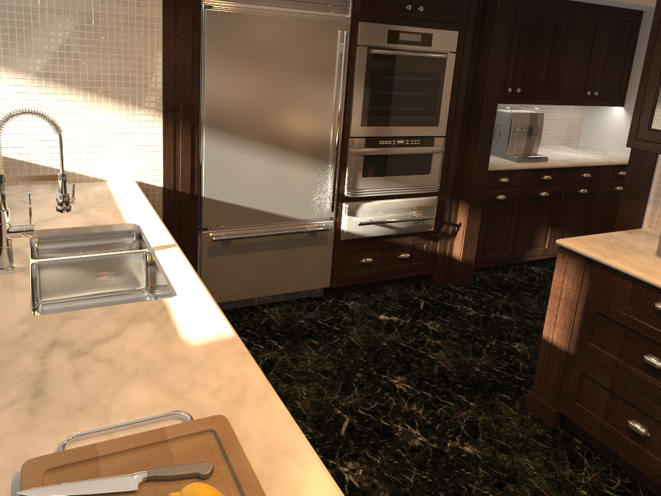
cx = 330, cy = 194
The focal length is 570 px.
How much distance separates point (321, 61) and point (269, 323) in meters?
1.63

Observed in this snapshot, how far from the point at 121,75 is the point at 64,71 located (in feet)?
0.87

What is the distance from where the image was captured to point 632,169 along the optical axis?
2.96 meters

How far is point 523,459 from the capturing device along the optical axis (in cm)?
251

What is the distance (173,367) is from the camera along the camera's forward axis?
55.4 inches

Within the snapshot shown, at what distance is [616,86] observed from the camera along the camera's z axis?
16.5 feet

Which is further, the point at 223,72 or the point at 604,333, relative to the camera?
the point at 223,72

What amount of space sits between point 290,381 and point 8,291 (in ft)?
5.24

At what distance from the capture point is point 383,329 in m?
3.57

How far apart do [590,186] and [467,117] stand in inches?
60.2

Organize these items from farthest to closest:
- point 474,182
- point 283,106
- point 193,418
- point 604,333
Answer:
point 474,182 → point 283,106 → point 604,333 → point 193,418

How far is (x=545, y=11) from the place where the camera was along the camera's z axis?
4.44m

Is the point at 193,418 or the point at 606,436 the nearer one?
the point at 193,418

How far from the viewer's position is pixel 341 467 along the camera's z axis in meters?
2.38

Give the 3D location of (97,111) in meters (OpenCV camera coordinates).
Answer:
(-1.19, -0.42, 2.91)

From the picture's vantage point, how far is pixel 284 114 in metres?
3.38

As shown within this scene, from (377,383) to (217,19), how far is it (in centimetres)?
211

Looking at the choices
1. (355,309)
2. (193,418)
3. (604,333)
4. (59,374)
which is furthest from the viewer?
(355,309)

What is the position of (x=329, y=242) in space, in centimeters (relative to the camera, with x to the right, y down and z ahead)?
(-1, 32, 377)

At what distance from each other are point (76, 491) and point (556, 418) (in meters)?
2.38

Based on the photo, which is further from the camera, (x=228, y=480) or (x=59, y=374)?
(x=59, y=374)

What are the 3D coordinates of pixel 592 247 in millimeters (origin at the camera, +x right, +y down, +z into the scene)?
(1175, 240, 2552)

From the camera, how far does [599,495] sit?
2336 mm
